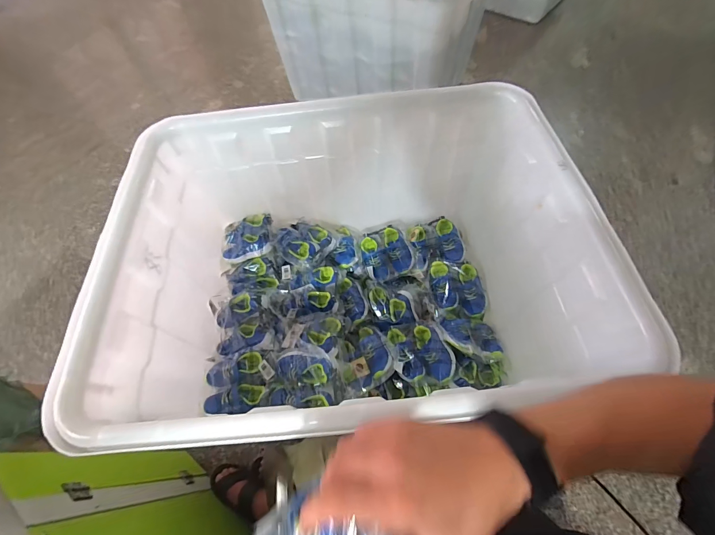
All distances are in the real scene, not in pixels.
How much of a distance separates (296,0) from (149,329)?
145.9cm

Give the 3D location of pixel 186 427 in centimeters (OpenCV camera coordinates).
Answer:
(-25.9, 24.3, 49.9)

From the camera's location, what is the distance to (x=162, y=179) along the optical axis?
32.34 inches

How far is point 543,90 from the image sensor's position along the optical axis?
1.721 m

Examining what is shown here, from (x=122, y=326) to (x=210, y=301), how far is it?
0.344 m

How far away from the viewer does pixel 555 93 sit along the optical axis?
1685 millimetres

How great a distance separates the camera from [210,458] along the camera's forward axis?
3.333 ft

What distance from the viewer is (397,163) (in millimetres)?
978

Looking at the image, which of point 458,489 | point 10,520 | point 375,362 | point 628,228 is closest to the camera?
point 458,489

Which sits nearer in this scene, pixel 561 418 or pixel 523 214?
pixel 561 418

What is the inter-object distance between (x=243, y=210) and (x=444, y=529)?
1.027m

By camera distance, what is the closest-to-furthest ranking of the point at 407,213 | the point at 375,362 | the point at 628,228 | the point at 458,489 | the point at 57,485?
1. the point at 458,489
2. the point at 57,485
3. the point at 375,362
4. the point at 407,213
5. the point at 628,228

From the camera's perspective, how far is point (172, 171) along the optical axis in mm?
874

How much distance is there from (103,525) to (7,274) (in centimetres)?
150.5

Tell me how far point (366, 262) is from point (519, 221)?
47.7 centimetres

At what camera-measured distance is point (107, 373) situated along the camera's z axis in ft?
1.901

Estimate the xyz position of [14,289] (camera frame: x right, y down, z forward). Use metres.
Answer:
(-1.478, 0.095, 1.419)

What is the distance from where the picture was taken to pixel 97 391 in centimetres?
55.5

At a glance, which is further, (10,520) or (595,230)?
(595,230)

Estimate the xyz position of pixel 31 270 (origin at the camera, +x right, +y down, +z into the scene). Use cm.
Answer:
(-143.7, 1.4, 145.5)

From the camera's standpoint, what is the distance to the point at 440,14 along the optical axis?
1178 mm

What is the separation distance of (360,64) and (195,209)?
3.247ft

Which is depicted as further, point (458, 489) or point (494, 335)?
point (494, 335)
